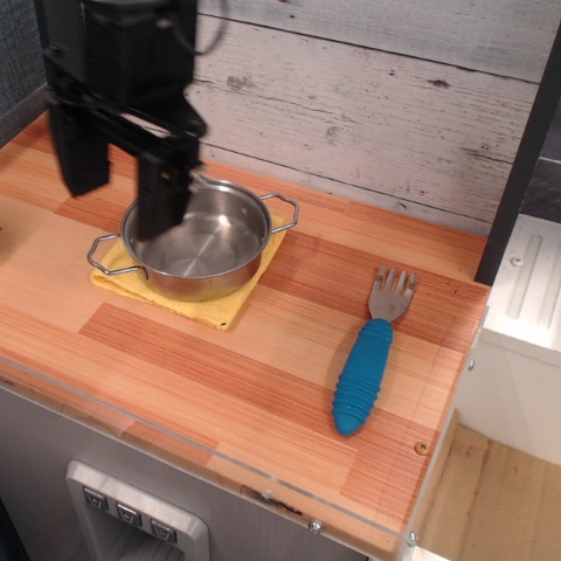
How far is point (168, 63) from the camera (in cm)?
32.1
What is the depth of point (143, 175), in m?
0.319
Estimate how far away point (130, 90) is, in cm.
31.2
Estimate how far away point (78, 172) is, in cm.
37.1
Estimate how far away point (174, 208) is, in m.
0.348
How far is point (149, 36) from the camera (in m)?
0.305
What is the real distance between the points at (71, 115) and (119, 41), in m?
0.063
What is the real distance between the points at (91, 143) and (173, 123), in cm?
7.8
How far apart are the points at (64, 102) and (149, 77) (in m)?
0.053
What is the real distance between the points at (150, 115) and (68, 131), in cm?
6.2
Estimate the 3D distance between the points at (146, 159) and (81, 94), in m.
0.066
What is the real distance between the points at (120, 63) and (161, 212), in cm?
7.3
